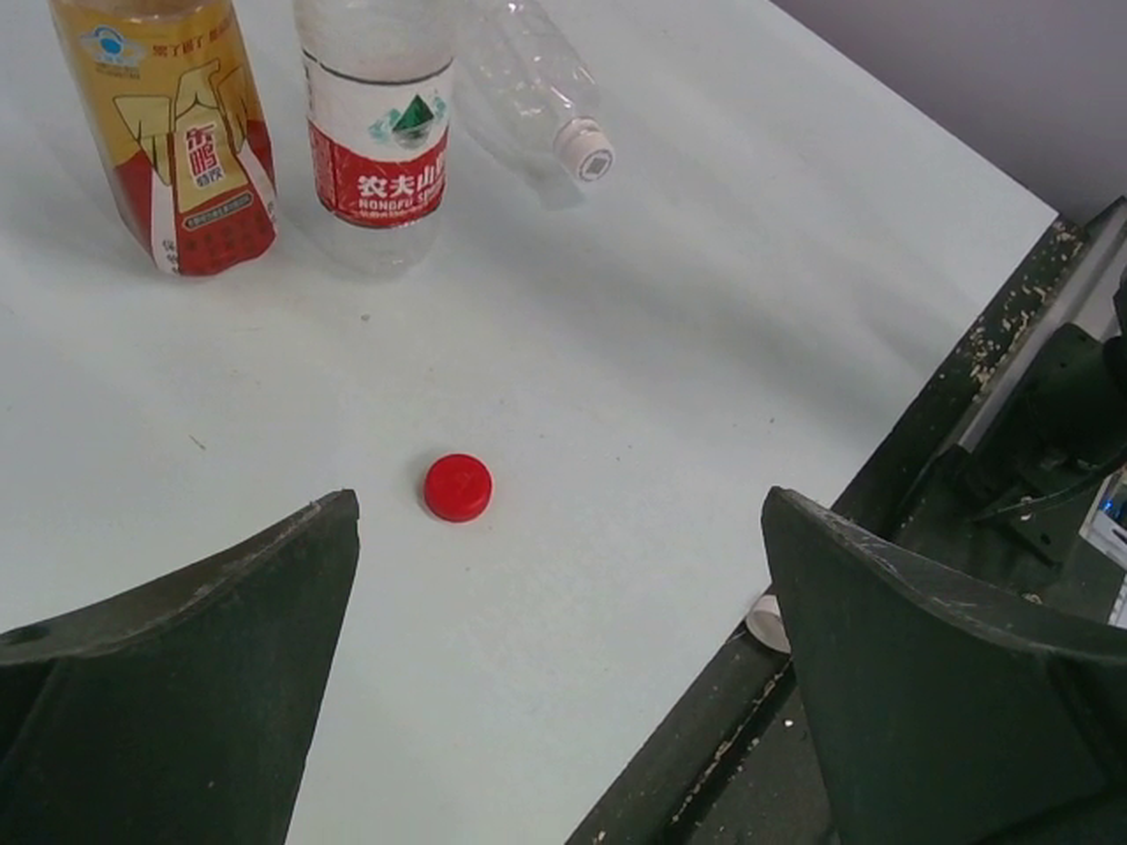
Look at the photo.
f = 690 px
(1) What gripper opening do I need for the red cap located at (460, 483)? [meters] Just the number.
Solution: 0.031
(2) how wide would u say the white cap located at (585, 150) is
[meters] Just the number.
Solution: 0.029
